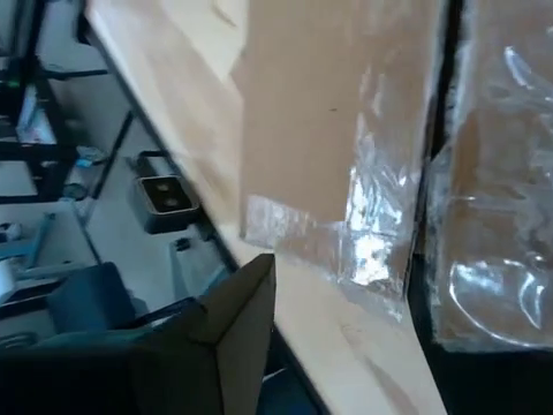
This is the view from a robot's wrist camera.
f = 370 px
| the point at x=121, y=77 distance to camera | 0.447 m. |
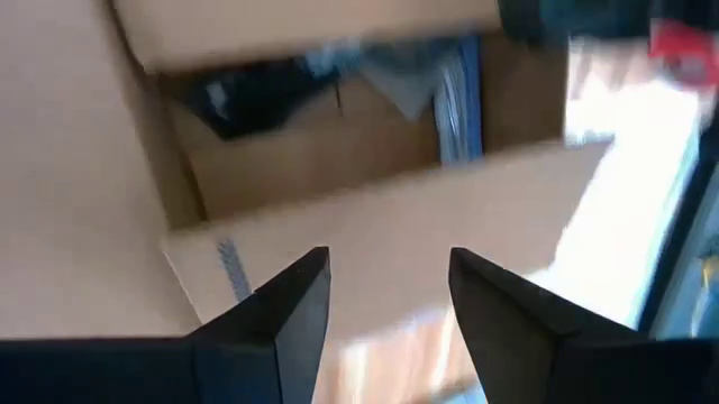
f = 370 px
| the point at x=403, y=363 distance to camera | 0.342 m. |
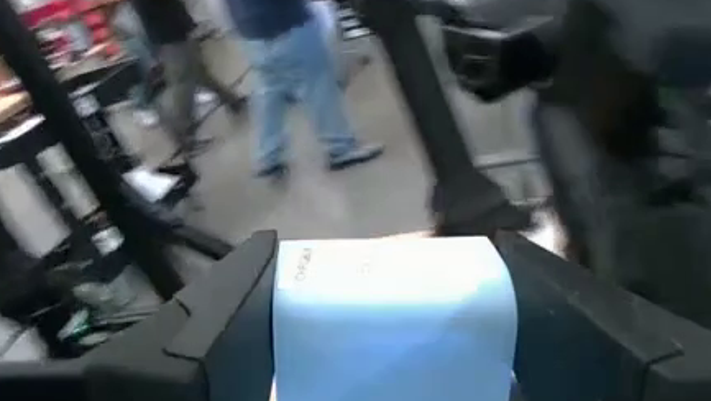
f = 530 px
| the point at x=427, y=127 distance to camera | 0.497 m. |
